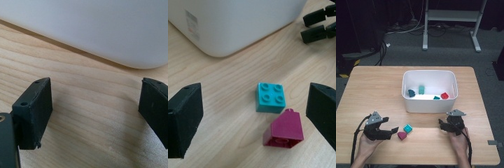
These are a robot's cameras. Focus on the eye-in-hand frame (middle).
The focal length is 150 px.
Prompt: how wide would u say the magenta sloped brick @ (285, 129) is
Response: about 3.3 cm

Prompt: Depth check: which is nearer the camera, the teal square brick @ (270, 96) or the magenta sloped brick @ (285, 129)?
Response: the magenta sloped brick

